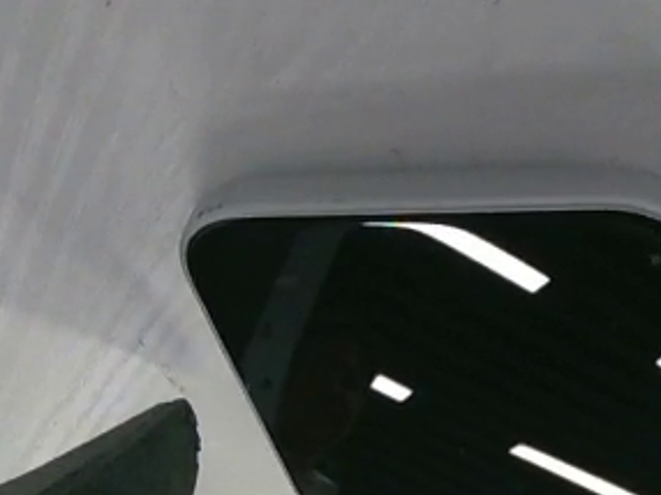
Pixel (199, 142) appears at a camera distance of 12.8 cm.
The phone at (470, 419) appears at a camera distance of 14.8 cm.
In this image, the depth of pixel (481, 183) is roughly 12.0 cm.
From where the picture was taken, pixel (535, 220) is about 11.7 cm away.
Measured from the camera, pixel (77, 320) is 16.1 cm away.
From the camera's viewpoint, the closer of pixel (431, 290) and pixel (403, 461) is pixel (431, 290).
